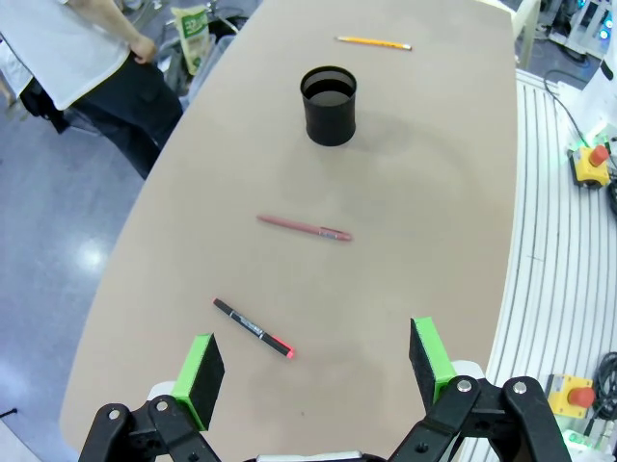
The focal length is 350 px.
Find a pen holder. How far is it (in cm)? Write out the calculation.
Location: (329, 87)
Edges: (305, 105), (354, 105)
Span in pixels = 354 − 305 = 49 px
Real span ≈ 7.1 cm
Depth = focal length × real span ÷ span in pixels = 350 × 7.1 ÷ 49 = 50.7 cm
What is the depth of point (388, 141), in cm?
54.7
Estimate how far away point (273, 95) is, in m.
0.599
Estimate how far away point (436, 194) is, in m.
0.509
